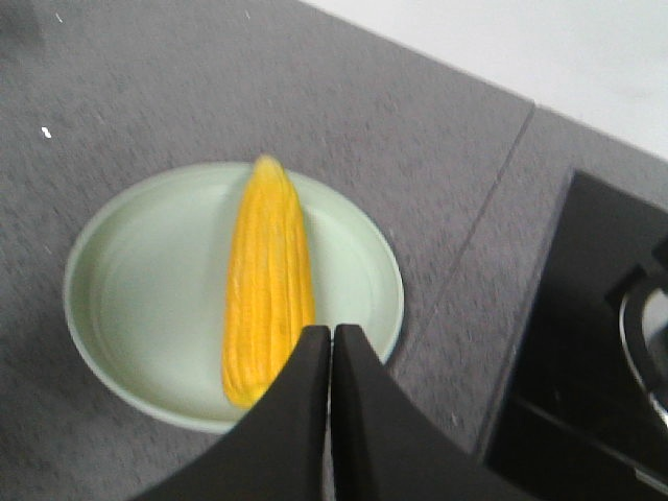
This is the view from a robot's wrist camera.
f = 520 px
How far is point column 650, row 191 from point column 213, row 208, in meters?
0.425 m or so.

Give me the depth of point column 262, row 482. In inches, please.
That's 2.4 in.

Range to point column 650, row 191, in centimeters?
I'd say 51.4 cm.

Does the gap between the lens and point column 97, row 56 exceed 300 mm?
yep

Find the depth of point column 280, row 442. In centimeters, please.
Maybe 7.1 cm.

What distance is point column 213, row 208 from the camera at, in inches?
The camera is 14.4 in from point column 213, row 208.

